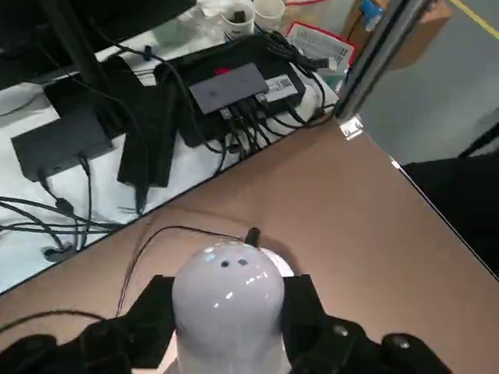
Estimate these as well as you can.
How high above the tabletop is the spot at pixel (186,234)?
Approx. 0.000 m.
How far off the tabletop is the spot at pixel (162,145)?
Approx. 0.057 m.
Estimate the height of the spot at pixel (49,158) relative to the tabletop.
Approx. 0.026 m.
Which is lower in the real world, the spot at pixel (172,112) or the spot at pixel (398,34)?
The spot at pixel (172,112).
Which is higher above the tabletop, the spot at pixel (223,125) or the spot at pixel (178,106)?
The spot at pixel (178,106).
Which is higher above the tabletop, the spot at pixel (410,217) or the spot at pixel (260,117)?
The spot at pixel (260,117).
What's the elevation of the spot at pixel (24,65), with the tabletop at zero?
Approx. 0.107 m.
